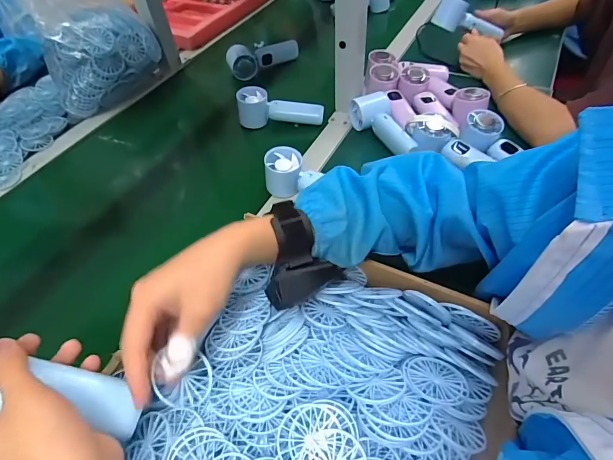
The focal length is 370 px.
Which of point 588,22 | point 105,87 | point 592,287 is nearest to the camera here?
point 592,287

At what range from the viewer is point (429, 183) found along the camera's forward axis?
37.3cm

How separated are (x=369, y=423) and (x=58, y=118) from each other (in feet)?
2.594

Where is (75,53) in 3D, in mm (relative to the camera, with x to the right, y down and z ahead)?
(-413, -315, 660)

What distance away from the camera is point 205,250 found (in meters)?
0.303

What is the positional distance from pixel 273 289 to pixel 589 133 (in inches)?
10.07

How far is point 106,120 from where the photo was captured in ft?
2.503

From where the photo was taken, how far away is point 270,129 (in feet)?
2.249

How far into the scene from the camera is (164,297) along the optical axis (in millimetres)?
280

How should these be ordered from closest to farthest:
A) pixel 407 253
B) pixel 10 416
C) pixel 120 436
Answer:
1. pixel 10 416
2. pixel 120 436
3. pixel 407 253

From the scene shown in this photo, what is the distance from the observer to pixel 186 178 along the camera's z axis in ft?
3.286

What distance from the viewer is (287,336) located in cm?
35.3

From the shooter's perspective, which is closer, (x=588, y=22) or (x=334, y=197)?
(x=334, y=197)

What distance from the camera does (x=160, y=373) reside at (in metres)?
0.285

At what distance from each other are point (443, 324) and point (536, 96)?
17.65 inches

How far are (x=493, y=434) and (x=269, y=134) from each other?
56.7cm

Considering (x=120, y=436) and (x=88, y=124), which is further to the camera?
(x=88, y=124)

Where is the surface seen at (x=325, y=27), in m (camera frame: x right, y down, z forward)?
(0.058, -0.611, 1.109)

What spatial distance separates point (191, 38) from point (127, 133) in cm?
29.8

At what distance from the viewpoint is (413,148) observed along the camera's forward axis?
0.559 m

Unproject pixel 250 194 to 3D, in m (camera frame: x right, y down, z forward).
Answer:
(-0.160, -0.102, 1.056)

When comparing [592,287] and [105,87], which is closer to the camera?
[592,287]

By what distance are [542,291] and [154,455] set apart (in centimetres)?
30.3
